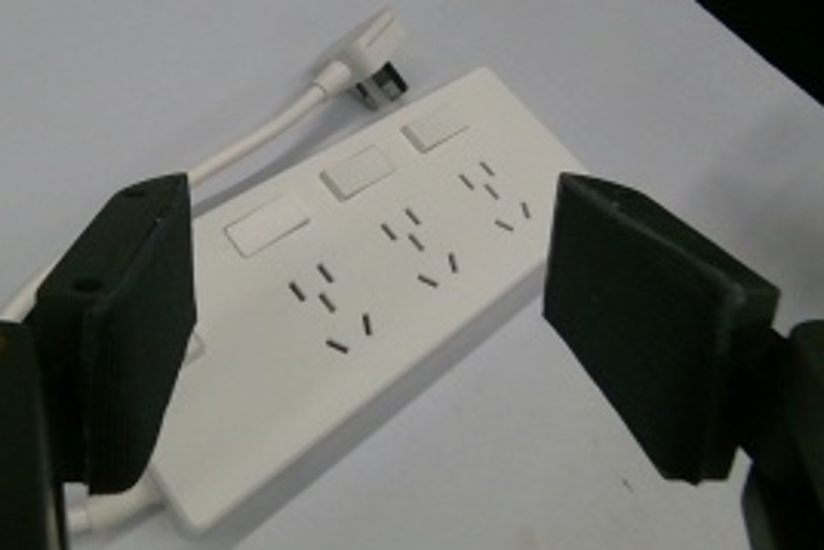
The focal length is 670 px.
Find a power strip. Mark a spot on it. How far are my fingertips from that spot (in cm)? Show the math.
Where the fingertips would meet: at (382, 262), depth ≈ 11.4 cm
Power strip: at (355, 256), depth ≈ 24.3 cm
Ahead = object depth − fingertip depth = 24.3 − 11.4 = 12.9 cm
Right of the fingertips ≈ 0.1 cm
Down from the fingertips ≈ 0.6 cm
Straight-line distance = √(ahead² + right² + down²) = √(12.9² + 0.1² + 0.6²) = 12.9 cm
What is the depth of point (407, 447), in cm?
24.1
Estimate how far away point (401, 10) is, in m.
0.348
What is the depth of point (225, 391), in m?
0.209
